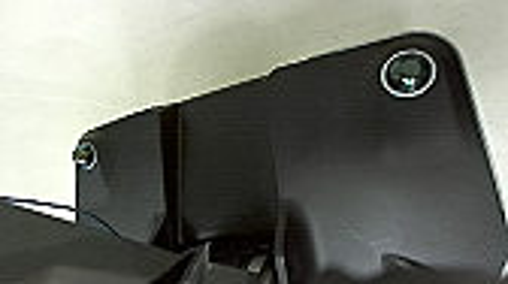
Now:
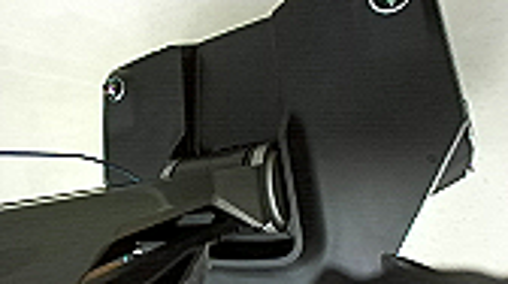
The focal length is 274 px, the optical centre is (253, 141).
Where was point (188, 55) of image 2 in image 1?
[169, 119]
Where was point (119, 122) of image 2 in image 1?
[91, 194]
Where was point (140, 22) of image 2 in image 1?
[122, 59]
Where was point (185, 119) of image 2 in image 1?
[165, 200]
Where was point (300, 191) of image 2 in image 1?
out of view
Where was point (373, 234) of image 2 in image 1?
out of view
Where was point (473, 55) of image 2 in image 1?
[496, 112]
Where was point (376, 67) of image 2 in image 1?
[393, 162]
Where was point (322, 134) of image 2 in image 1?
[328, 242]
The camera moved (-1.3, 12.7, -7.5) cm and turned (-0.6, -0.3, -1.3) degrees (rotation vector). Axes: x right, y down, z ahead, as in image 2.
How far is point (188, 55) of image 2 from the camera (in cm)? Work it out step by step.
In image 1: (169, 119)
Lens distortion: small
With the camera's turn undone = (169, 119) rotated by (0.6, 0.3, 1.3) degrees = (171, 114)
Shift in y = 114 - 55 = 59 px
Pixels from centre = 114 - 141 = -27 px
Depth = (focal length · move down - pixels from centre · move ahead) / shift = (274 · 12.7 - (-27) · (-7.5)) / 59 = (3479.8 - 202.5) / 59 = 3277.3 / 59 = 55.5 cm
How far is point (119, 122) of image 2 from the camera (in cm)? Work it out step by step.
In image 1: (91, 194)
Lens distortion: small
With the camera's turn undone = (91, 194) rotated by (0.6, 0.3, 1.3) degrees = (92, 187)
Shift in y = 187 - 122 = 65 px
Pixels from centre = 187 - 141 = 46 px
Depth = (focal length · move down - pixels from centre · move ahead) / shift = (274 · 12.7 - 46 · (-7.5)) / 65 = (3479.8 - (-345)) / 65 = 3824.8 / 65 = 58.8 cm
